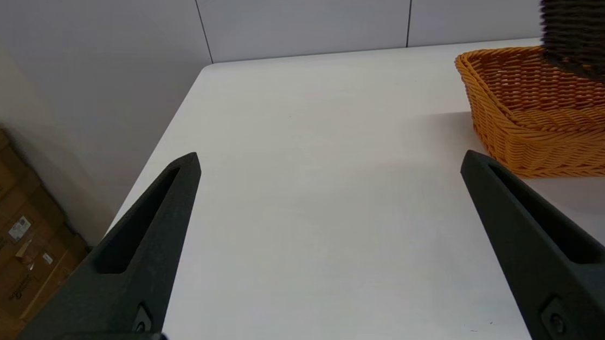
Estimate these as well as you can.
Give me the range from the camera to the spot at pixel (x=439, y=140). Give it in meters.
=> 0.467
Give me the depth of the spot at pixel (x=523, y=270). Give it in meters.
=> 0.088
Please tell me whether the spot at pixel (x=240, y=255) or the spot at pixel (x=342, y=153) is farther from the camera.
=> spot at pixel (x=342, y=153)
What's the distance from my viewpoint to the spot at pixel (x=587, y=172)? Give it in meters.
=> 0.379
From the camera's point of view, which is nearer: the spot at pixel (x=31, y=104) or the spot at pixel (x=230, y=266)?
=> spot at pixel (x=230, y=266)
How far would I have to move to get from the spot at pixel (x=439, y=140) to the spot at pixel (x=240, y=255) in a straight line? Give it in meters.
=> 0.300
